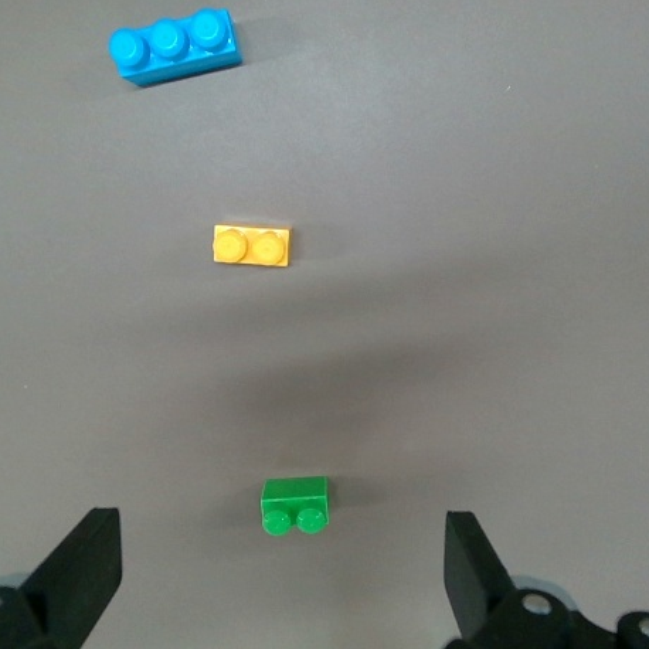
Looking at this photo, which side of the blue three-stud brick located at (176,47) holds the green two-stud brick located at (292,500), left or right?
right
Is more or less of the blue three-stud brick located at (176,47) found on the photo's left half than on its right half?
more
